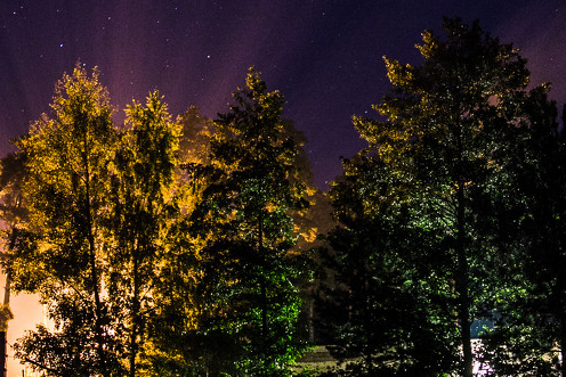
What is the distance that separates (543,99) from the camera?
19.7 m

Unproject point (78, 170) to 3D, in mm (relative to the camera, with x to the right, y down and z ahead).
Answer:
(-5364, -440, 16987)

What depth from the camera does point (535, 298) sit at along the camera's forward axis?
17413 mm

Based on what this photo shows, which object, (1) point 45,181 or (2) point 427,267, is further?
(2) point 427,267

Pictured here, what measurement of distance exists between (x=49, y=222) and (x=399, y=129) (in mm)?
12820

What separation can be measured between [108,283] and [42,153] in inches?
151

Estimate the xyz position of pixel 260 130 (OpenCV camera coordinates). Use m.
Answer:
(-0.92, -2.24, 26.55)

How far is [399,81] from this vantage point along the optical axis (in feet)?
78.2

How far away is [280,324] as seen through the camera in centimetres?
2412

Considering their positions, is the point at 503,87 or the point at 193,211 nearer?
the point at 193,211

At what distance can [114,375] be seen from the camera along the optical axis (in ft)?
51.3

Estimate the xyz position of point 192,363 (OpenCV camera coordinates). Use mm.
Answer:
(-2496, 4825, 17276)

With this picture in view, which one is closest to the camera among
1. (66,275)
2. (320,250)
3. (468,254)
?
(66,275)

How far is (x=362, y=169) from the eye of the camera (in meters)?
24.4

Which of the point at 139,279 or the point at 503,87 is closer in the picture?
the point at 139,279

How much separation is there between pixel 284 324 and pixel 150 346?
352 inches

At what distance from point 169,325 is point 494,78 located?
44.7 ft

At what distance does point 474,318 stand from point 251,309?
809 centimetres

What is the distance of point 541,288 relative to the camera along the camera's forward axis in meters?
17.4

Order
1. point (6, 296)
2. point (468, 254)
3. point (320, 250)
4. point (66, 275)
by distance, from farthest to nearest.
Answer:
1. point (6, 296)
2. point (320, 250)
3. point (468, 254)
4. point (66, 275)

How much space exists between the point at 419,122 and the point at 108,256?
11.8 meters

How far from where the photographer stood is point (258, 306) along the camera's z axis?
24.0 m

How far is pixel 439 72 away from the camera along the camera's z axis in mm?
22956
